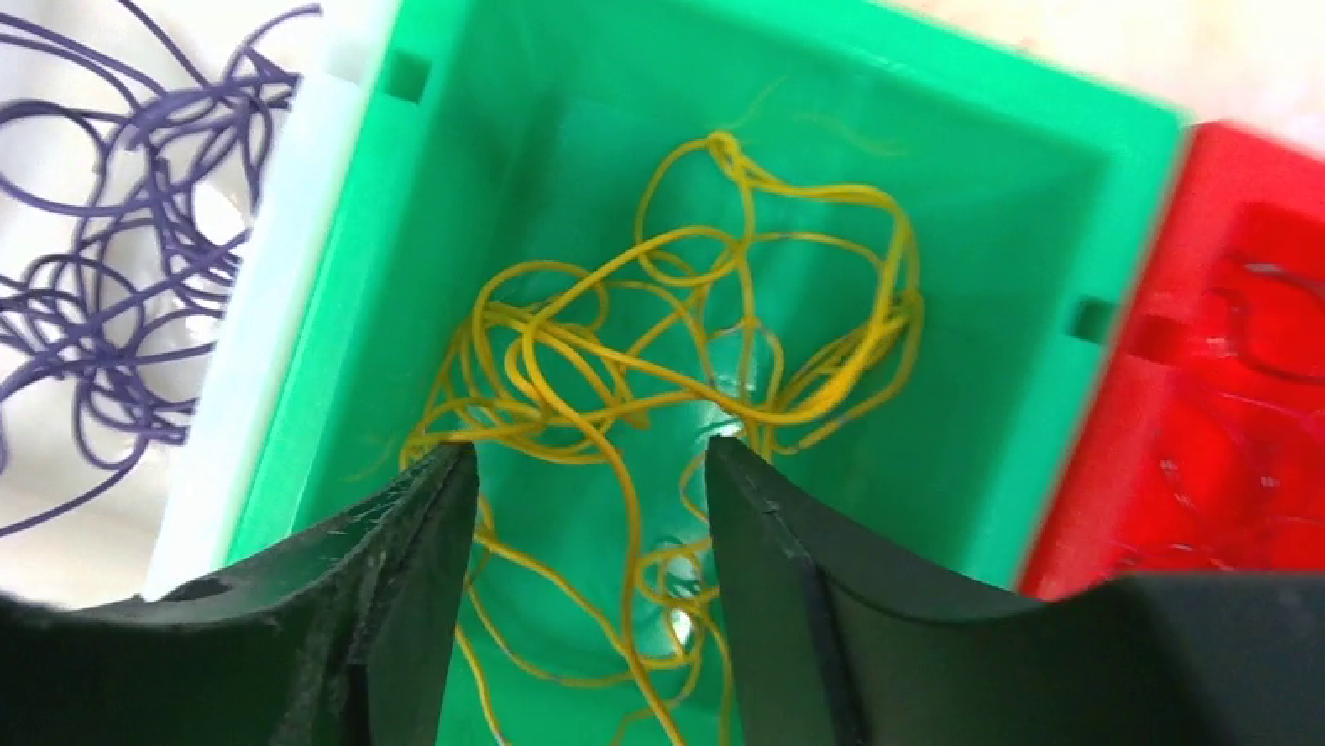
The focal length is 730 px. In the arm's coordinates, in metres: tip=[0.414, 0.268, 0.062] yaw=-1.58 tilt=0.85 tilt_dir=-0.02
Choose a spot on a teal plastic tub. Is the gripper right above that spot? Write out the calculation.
Teal plastic tub: pixel (585, 49)
Going straight down, the gripper lands at: (594, 427)
Error right in the image ≈ -0.003 m
Error up in the image ≈ 0.080 m
Image right, in the arm's axes = (cos(yaw), sin(yaw)) = (cos(-1.58), sin(-1.58)) = (-0.009, -1.000)
Image up, in the arm's axes = (-sin(yaw), cos(yaw)) = (1.000, -0.009)
Move = error right · image right + error up · image up = -0.003 · (-0.009, -1.000) + 0.080 · (1.000, -0.009) = (0.080, 0.002) m
Goal = tip + move = (0.414, 0.268) + (0.080, 0.002) = (0.494, 0.270) m
Length of the move = √(0.080² + 0.002²) = 0.080 m
Lined up (within 0.02 m)? 0.080 ≥ 0.02, so no
